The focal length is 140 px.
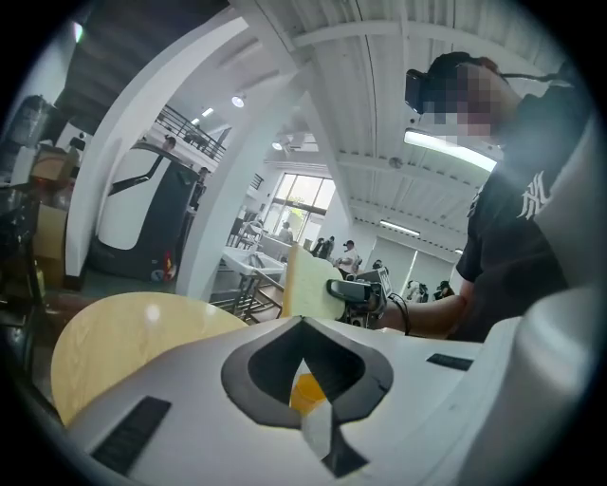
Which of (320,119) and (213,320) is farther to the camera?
(320,119)

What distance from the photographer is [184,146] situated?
12.260 ft

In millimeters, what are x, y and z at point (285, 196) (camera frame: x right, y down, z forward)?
(-713, -1736, 5001)

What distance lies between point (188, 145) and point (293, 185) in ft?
14.353

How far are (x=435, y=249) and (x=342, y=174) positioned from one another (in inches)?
138.66

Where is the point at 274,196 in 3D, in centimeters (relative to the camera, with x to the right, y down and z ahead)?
(-114.5, -182.5, 522.7)

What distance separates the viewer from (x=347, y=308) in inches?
10.51

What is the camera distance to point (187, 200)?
37.60 inches

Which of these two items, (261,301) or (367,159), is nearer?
(261,301)

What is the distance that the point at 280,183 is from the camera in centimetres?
524.3

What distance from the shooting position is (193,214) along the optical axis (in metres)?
1.148

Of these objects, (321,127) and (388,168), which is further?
(388,168)

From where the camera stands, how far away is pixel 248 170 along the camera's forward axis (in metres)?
0.910

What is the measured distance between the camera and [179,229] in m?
0.973

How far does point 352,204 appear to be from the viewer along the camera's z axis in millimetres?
3820

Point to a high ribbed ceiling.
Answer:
(360, 85)

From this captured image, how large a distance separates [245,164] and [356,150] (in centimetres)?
196.2

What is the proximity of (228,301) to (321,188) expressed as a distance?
4295 millimetres
